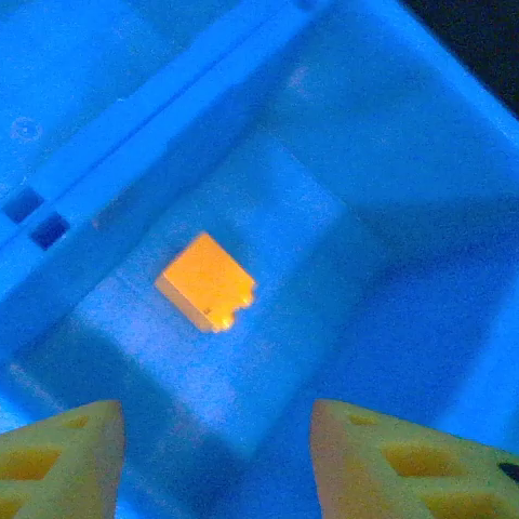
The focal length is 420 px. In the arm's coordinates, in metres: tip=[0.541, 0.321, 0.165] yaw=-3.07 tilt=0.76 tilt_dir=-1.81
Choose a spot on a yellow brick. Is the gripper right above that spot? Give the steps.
Yellow brick: at (204, 281)
Going straight down, the gripper lands at: (143, 394)
Gap right in the image ≈ 0.024 m
Gap up in the image ≈ 0.054 m
Image right, in the arm's axes = (cos(yaw), sin(yaw)) = (cos(-3.07), sin(-3.07)) = (-0.997, -0.072)
Image up, in the arm's axes = (-sin(yaw), cos(yaw)) = (0.072, -0.997)
Move = gap right × image right + gap up × image up = 0.024 × (-0.997, -0.072) + 0.054 × (0.072, -0.997) = (-0.020, -0.056) m
Target = tip + move = (0.541, 0.321) + (-0.020, -0.056) = (0.521, 0.265) m
Length of the move = √((-0.020)² + (-0.056)²) = 0.059 m
Lined up (within 0.02 m)? 0.059 ≥ 0.02, so no
